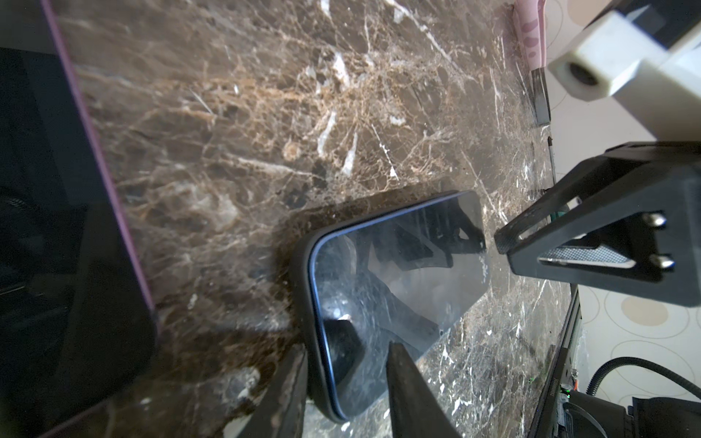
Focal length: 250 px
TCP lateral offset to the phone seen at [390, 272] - 21 mm right
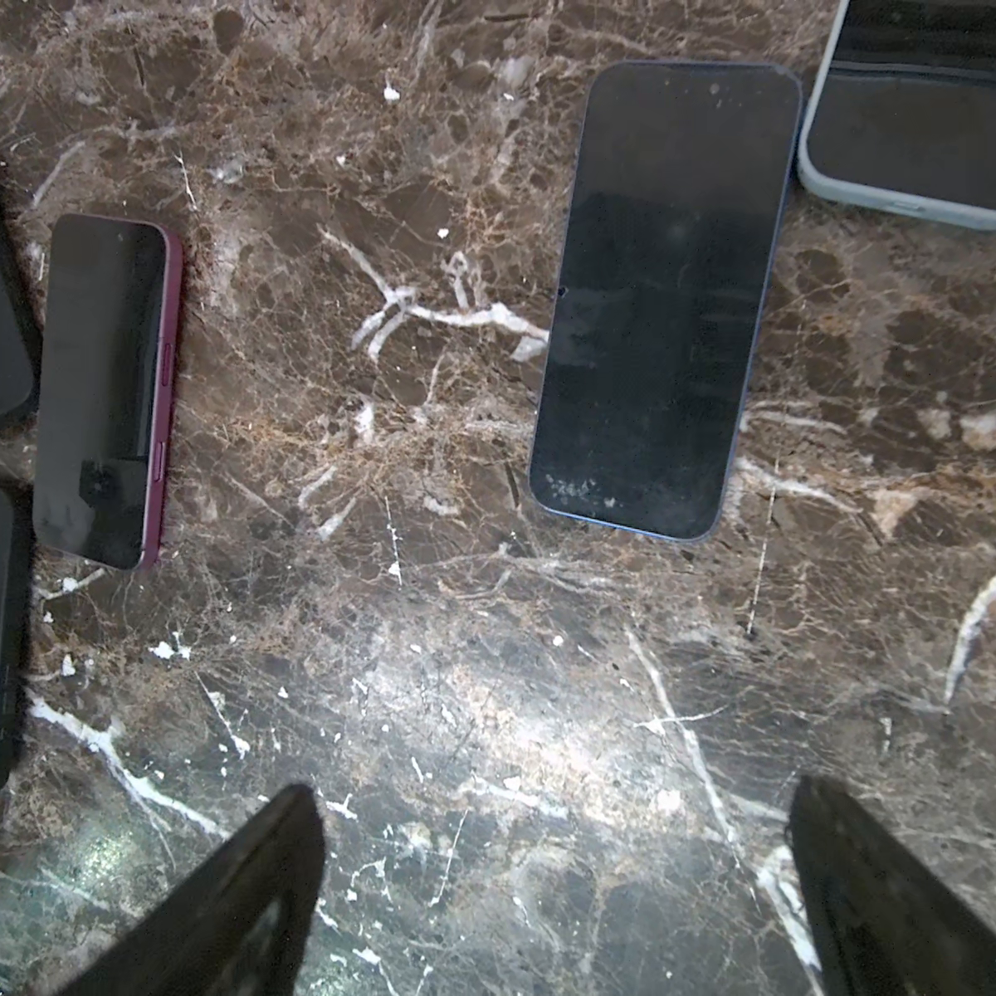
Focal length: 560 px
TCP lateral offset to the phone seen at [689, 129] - 46 mm right
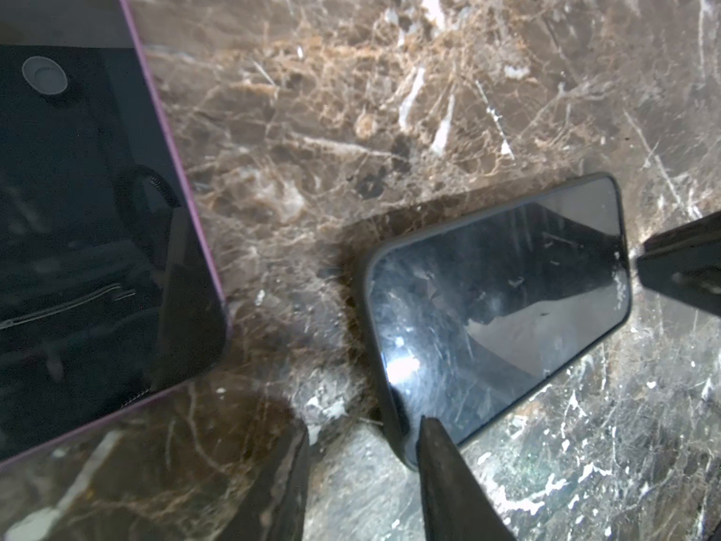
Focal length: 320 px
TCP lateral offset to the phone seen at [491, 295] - 49 mm right
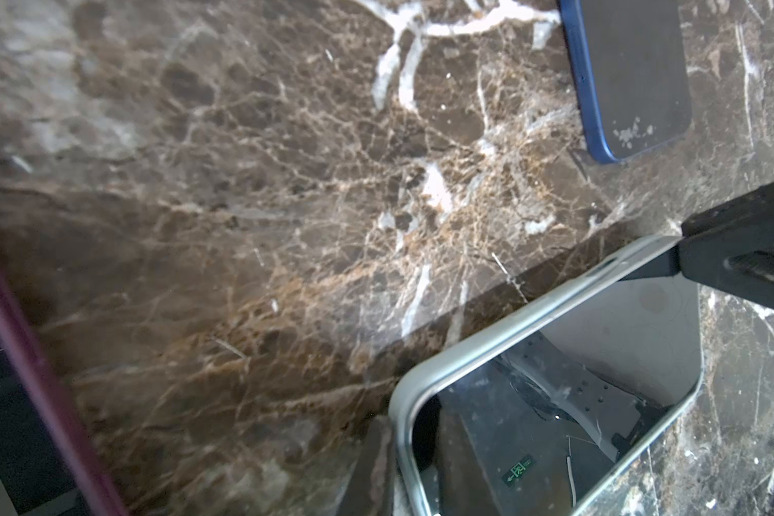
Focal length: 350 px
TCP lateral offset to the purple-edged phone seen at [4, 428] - 72 mm left
